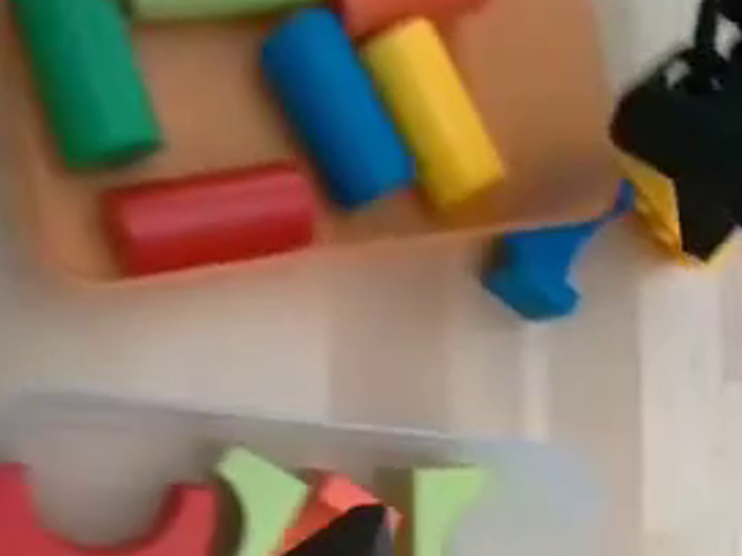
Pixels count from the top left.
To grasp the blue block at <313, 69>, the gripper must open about 2.9 centimeters.
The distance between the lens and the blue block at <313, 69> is 28.8 centimeters.
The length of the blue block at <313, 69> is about 6.2 centimeters.
